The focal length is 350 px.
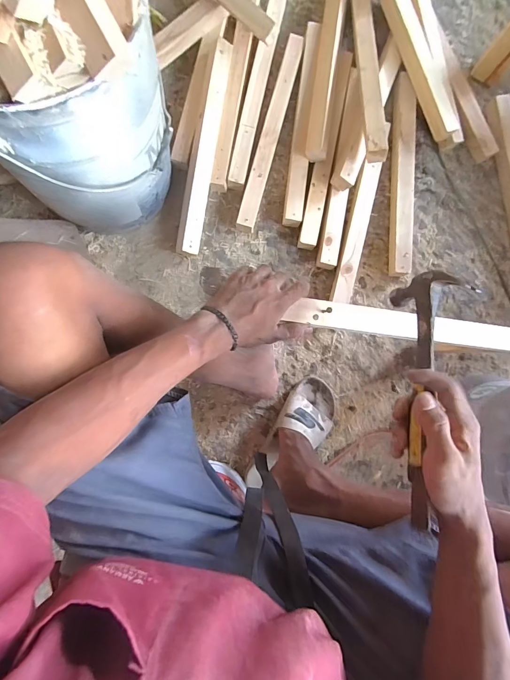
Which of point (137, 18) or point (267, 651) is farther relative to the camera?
point (137, 18)

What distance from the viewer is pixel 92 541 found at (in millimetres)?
366

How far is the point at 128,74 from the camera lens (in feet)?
1.31

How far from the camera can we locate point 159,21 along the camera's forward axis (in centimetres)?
70.5

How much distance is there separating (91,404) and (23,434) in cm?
5.3

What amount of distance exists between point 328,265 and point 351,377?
241 millimetres

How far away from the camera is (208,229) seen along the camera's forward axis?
0.74m

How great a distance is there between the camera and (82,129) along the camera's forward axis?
0.41 metres

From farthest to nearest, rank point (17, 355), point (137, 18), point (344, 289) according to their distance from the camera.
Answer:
point (344, 289)
point (137, 18)
point (17, 355)

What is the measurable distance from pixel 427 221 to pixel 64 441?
80.9cm

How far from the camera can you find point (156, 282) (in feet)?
2.37

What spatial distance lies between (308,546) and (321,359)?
38.6cm

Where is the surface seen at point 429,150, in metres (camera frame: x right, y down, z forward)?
(0.394, -0.428, 0.783)

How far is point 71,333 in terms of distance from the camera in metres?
0.35

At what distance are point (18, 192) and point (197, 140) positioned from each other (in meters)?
0.38

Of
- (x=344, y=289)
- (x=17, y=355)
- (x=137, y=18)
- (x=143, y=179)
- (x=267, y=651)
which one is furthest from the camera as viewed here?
(x=344, y=289)

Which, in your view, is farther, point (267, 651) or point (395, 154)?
point (395, 154)

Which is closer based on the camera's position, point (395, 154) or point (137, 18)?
point (137, 18)

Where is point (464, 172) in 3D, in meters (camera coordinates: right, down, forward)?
(0.477, -0.383, 0.792)

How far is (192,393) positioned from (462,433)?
1.684 feet

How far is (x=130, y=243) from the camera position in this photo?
2.384 feet

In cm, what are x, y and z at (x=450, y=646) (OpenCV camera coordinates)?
(17.6, 27.7, 31.3)

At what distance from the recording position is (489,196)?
791mm
